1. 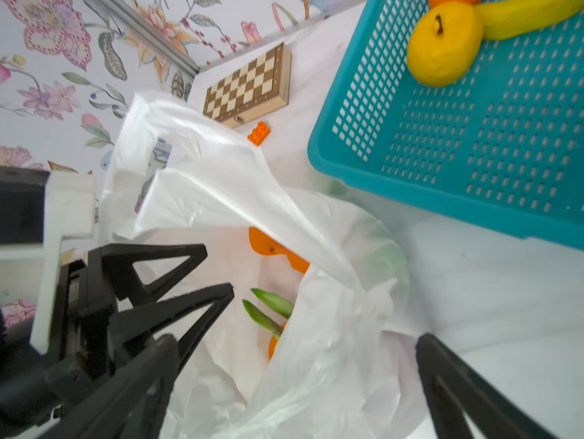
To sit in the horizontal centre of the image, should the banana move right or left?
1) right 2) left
2) left
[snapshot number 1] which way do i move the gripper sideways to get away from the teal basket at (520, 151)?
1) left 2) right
1) left
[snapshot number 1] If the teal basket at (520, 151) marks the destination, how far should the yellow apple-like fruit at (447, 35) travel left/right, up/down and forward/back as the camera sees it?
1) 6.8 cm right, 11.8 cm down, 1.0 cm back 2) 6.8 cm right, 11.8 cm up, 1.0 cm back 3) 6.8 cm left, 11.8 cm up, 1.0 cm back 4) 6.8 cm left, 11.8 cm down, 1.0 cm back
1) 6.8 cm right, 11.8 cm down, 1.0 cm back
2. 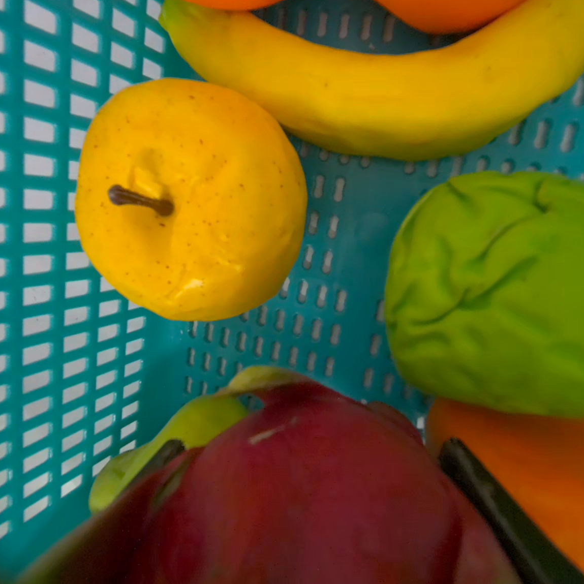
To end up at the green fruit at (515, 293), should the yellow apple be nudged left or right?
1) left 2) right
2) right
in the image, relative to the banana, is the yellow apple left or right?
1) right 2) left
2) left
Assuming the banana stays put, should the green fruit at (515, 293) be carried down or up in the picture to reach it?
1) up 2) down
1) up
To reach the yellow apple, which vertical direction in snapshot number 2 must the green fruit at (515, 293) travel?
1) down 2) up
2) up
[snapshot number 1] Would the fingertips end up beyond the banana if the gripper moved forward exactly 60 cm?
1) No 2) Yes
2) Yes
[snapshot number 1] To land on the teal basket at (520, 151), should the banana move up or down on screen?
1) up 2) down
2) down
